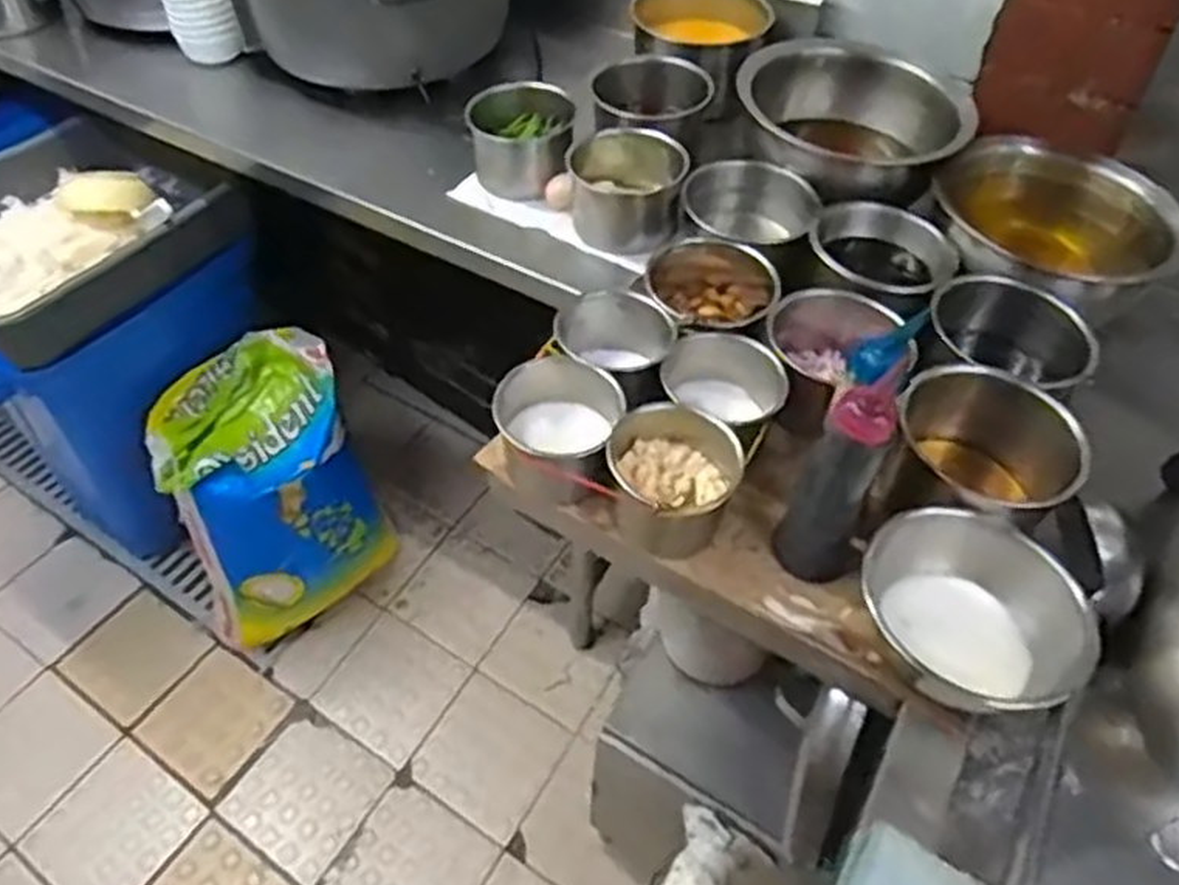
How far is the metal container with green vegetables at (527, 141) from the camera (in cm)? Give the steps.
Edges: (520, 81), (520, 202)
True span ≈ 15.2 cm
Span in the image = 202 - 81 = 121 px
Focal length ≈ 930 px
Distance = focal length × true span / span in the image = 930 × 15.2 / 121 = 116.8 cm
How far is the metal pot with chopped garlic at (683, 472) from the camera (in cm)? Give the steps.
Edges: (674, 403), (674, 559)
True span ≈ 14.2 cm
Span in the image = 559 - 403 = 156 px
Distance = focal length × true span / span in the image = 930 × 14.2 / 156 = 84.7 cm
